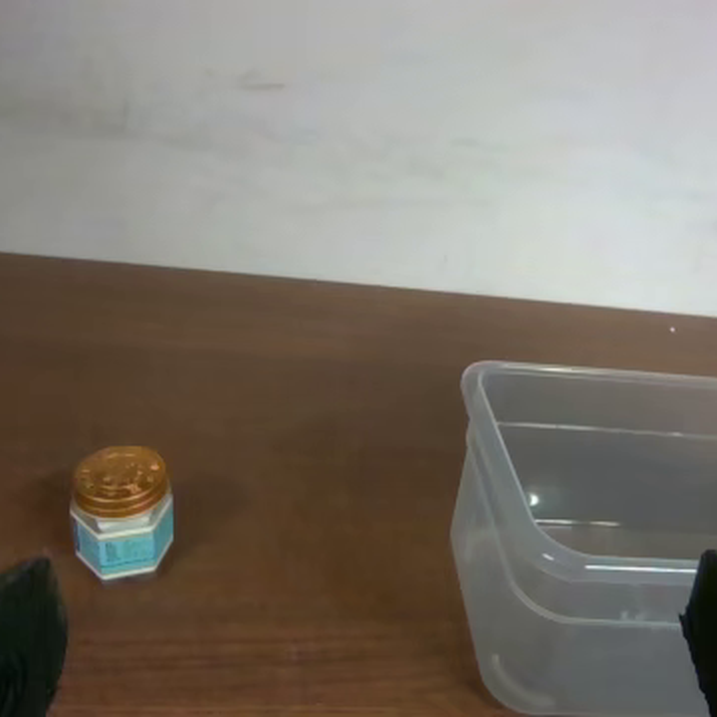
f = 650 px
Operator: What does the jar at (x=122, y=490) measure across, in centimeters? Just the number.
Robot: 4
